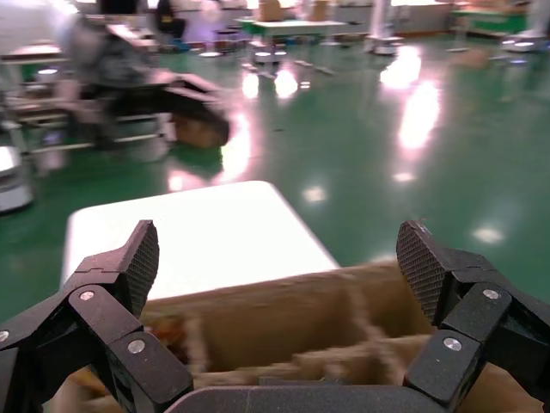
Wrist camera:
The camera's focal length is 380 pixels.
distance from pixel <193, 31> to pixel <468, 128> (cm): 393
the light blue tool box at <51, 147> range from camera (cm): Can't see any light blue tool box
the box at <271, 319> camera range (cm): 43
